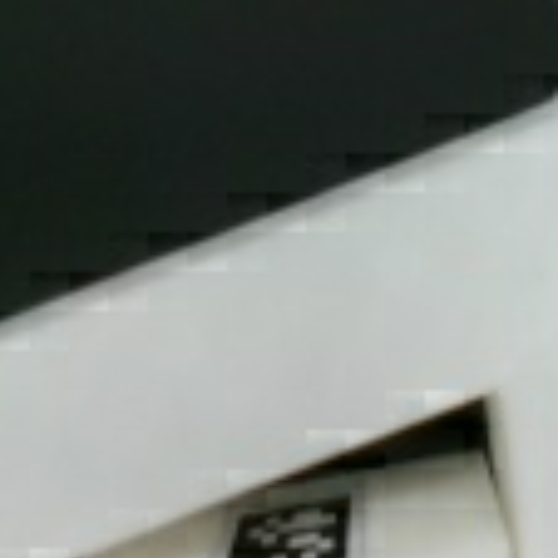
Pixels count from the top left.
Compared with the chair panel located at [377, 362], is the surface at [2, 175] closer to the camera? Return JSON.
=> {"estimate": false}
